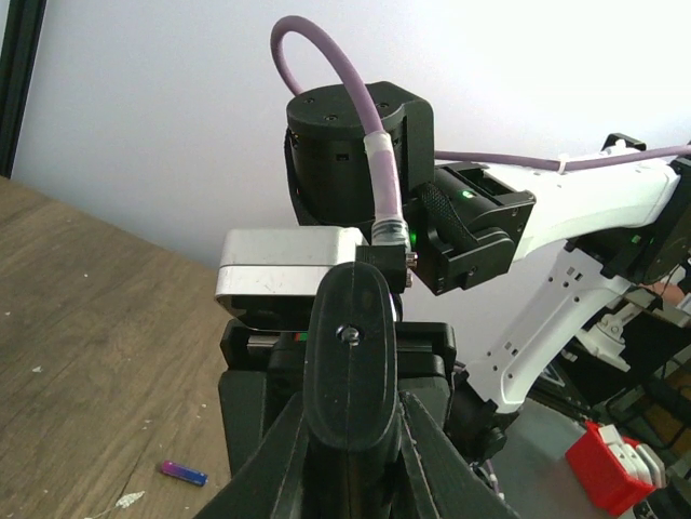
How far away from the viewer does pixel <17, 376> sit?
40.1 centimetres.

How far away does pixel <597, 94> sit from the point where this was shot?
66.3 centimetres.

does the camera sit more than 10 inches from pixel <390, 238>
No.

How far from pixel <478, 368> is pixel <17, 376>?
48.4 centimetres.

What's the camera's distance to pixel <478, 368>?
50.6 centimetres.

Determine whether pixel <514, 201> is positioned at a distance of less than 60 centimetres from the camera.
Yes.

